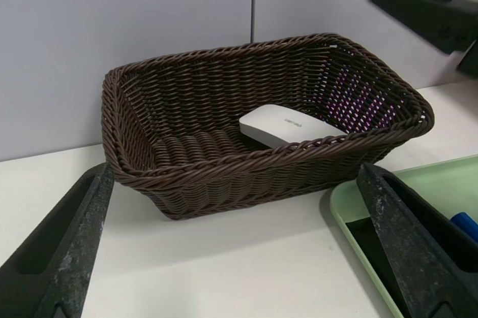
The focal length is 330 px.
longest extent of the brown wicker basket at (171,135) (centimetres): 29.5
